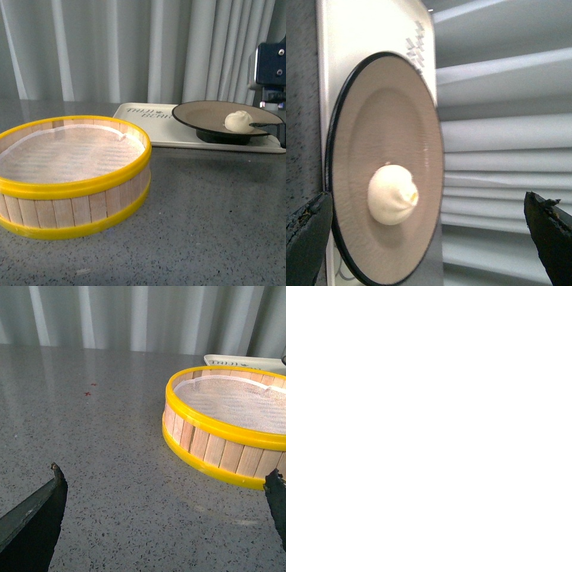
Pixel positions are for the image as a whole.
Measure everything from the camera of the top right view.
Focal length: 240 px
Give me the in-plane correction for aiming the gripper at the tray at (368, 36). Left: 5.2 centimeters, up: 4.2 centimeters
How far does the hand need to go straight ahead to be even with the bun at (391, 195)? 8.7 centimeters
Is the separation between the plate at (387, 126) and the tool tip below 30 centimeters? Yes
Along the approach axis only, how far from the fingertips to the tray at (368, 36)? 23.7 centimeters
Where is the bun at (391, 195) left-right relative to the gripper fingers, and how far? Left: 2.0 centimeters
